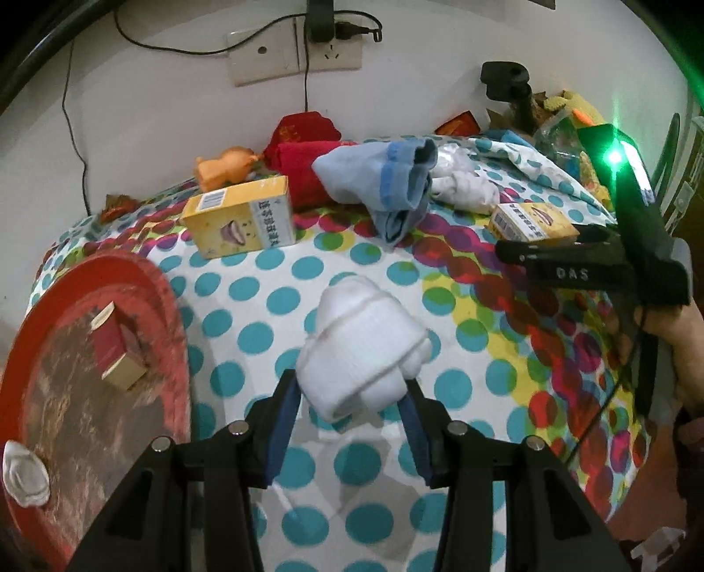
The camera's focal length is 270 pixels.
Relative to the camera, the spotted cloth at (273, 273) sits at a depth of 20.3 centimetres.
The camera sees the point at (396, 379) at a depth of 9.1 centimetres.
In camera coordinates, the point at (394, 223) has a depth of 19.6 centimetres.
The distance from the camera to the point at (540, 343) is 15.7 centimetres.
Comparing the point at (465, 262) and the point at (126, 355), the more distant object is the point at (465, 262).
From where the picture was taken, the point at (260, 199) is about 17.9 centimetres away.
